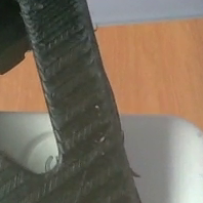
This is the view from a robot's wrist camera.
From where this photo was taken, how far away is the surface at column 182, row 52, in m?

Close to 0.487 m.

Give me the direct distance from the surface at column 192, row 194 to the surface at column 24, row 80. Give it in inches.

Roughly 16.8 in in a straight line.

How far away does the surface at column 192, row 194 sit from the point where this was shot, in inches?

I'd estimate 2.7 in.

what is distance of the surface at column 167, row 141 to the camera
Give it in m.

0.072 m from the camera.

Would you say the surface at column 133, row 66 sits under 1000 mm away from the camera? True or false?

True

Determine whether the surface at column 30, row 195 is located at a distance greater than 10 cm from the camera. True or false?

False

